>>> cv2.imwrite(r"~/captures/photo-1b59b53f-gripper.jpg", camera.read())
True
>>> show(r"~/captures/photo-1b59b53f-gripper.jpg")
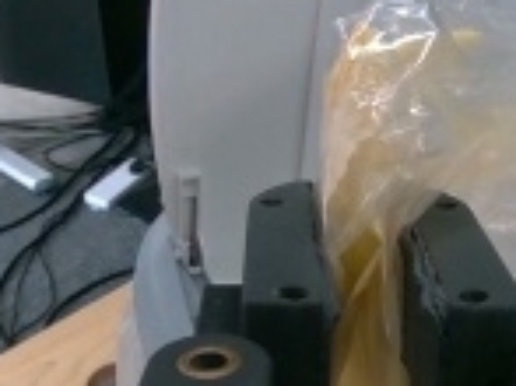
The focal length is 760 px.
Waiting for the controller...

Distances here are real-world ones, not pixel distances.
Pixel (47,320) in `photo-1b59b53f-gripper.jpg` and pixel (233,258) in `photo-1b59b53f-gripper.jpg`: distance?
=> approx. 131cm
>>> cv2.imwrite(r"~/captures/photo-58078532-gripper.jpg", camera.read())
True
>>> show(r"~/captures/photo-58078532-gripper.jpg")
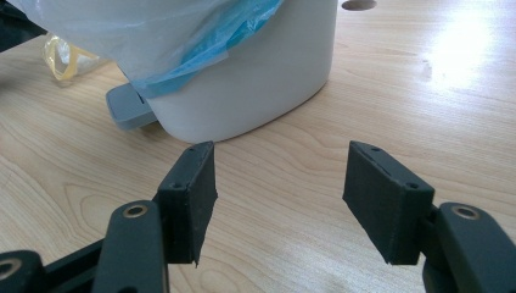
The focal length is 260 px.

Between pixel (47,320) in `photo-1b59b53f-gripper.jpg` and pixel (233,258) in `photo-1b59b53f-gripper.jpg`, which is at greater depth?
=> pixel (47,320) in `photo-1b59b53f-gripper.jpg`
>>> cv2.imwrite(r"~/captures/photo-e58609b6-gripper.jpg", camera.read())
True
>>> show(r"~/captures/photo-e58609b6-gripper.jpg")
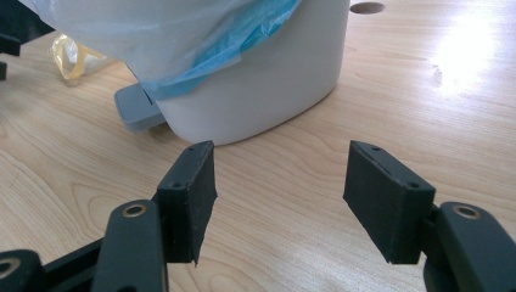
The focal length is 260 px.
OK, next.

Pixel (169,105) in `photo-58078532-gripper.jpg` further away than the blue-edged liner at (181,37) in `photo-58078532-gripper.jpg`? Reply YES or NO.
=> YES
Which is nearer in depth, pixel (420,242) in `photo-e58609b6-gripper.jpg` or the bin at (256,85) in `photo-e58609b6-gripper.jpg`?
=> pixel (420,242) in `photo-e58609b6-gripper.jpg`
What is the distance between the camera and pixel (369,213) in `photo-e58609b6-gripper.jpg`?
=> approx. 9cm
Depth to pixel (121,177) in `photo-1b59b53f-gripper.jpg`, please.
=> approx. 190cm
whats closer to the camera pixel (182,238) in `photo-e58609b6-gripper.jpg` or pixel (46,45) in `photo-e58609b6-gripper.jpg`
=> pixel (182,238) in `photo-e58609b6-gripper.jpg`
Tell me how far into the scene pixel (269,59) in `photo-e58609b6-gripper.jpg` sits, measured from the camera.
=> approx. 18cm
